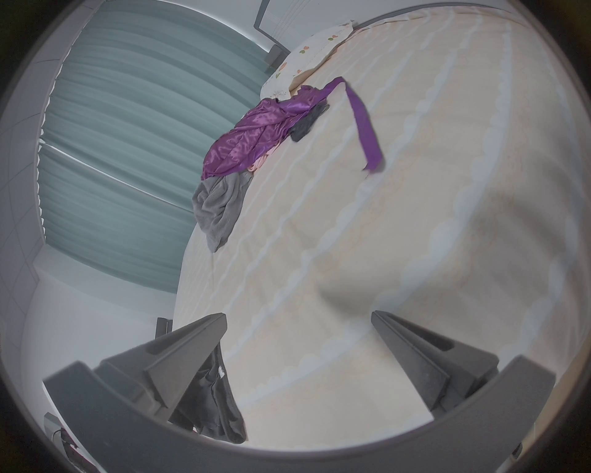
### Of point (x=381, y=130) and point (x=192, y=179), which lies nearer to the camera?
point (x=381, y=130)

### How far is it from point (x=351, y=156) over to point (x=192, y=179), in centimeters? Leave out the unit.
167.1

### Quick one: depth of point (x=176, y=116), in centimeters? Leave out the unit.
94.9

